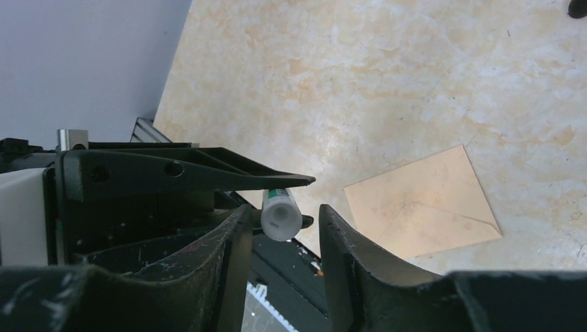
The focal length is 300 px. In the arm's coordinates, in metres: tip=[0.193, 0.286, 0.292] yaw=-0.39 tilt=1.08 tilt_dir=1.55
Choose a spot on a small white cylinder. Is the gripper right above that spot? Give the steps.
Small white cylinder: pixel (280, 210)
Going straight down, the gripper lands at: (285, 209)
Error right in the image: about 0.001 m
Error up in the image: about -0.001 m
Image right, in the arm's axes = (cos(yaw), sin(yaw)) = (cos(-0.39), sin(-0.39)) = (0.925, -0.380)
Image up, in the arm's axes = (-sin(yaw), cos(yaw)) = (0.380, 0.925)
Move = error right * image right + error up * image up = 0.001 * (0.925, -0.380) + (-0.001) * (0.380, 0.925) = (0.001, -0.001) m
Goal = tip + move = (0.193, 0.286) + (0.001, -0.001) = (0.194, 0.285) m
Length of the move = sqrt(0.001^2 + (-0.001)^2) = 0.001 m
Lined up (within 0.02 m)? 0.001 < 0.02, so yes
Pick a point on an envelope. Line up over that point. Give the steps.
Envelope: pixel (421, 210)
Going straight down, the gripper lands at: (285, 209)
Error right in the image: about 0.014 m
Error up in the image: about -0.011 m
Image right, in the arm's axes = (cos(yaw), sin(yaw)) = (cos(-0.39), sin(-0.39)) = (0.925, -0.380)
Image up, in the arm's axes = (-sin(yaw), cos(yaw)) = (0.380, 0.925)
Move = error right * image right + error up * image up = 0.014 * (0.925, -0.380) + (-0.011) * (0.380, 0.925) = (0.009, -0.015) m
Goal = tip + move = (0.193, 0.286) + (0.009, -0.015) = (0.202, 0.271) m
Length of the move = sqrt(0.009^2 + (-0.015)^2) = 0.017 m
Lined up already (within 0.02 m)? 0.017 < 0.02, so yes
